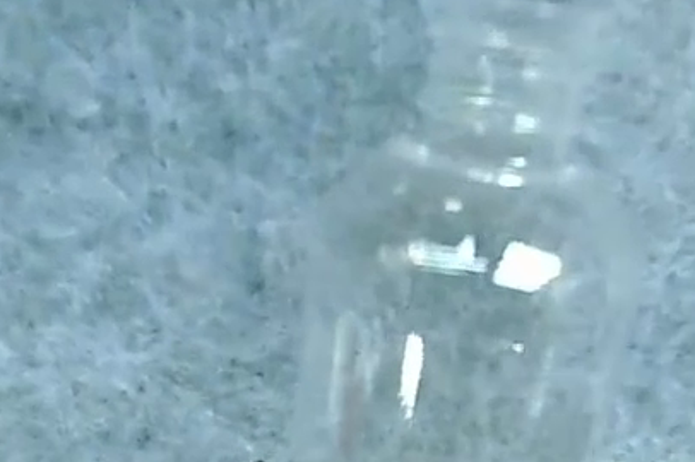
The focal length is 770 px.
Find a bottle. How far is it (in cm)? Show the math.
Location: (471, 288)
Edges: (302, 363), (605, 402)
Size in pixels = √((605 − 302)² + (402 − 363)²) = 305 px
Real size ≈ 4.9 cm
Depth = focal length × real size ÷ size in pixels = 770 × 4.9 ÷ 305 = 12.4 cm
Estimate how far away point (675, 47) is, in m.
0.102
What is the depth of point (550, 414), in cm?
12.7
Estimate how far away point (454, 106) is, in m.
0.107
